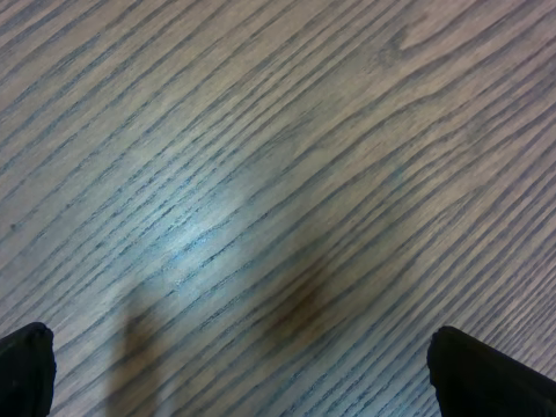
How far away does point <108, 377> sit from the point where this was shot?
140 mm.

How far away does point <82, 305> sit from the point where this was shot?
143 mm.

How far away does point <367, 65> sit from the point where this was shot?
166 mm.

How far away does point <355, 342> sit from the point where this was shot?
149 mm.

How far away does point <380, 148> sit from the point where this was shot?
161 mm.

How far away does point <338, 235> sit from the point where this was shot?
155 mm.

